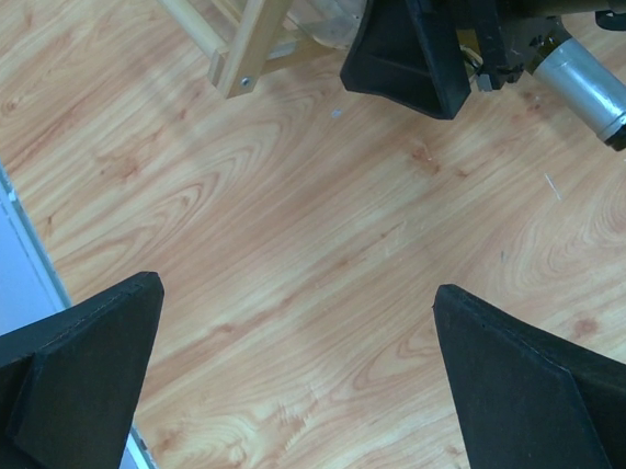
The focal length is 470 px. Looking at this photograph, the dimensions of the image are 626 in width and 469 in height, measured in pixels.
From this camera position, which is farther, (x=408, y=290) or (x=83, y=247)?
(x=83, y=247)

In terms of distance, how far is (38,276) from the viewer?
441 mm

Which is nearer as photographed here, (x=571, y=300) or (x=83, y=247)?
(x=571, y=300)

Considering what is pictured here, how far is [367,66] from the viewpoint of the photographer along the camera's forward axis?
243mm

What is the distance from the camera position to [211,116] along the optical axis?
409 millimetres

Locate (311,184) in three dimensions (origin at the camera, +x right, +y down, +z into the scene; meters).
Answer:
(-0.001, -0.041, 0.389)

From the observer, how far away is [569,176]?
1.166 feet

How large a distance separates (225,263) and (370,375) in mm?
147

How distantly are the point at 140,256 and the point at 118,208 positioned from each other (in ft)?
0.160

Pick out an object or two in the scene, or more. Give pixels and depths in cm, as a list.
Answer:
- rack [248, 39]: 21.3 cm

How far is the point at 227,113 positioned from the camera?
1.333ft

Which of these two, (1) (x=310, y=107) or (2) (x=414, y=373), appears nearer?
(2) (x=414, y=373)

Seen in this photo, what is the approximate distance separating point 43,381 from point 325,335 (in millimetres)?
305

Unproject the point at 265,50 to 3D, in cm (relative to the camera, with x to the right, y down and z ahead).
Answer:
(-2.3, -9.0, 22.9)

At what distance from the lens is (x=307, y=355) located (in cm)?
37.8

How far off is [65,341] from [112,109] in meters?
0.387

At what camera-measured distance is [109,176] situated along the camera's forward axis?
421mm

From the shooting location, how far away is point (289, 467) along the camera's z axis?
14.69 inches
